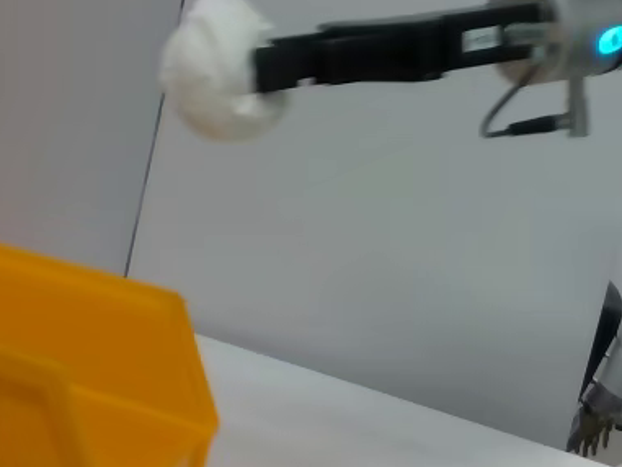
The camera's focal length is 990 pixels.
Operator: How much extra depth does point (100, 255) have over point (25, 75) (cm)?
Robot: 18.6 cm.
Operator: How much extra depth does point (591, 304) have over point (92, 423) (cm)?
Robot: 30.2 cm.
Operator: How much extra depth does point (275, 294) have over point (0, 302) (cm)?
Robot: 33.8 cm.
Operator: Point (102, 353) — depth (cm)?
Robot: 51.7 cm.
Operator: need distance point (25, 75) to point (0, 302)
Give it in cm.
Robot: 18.9 cm.
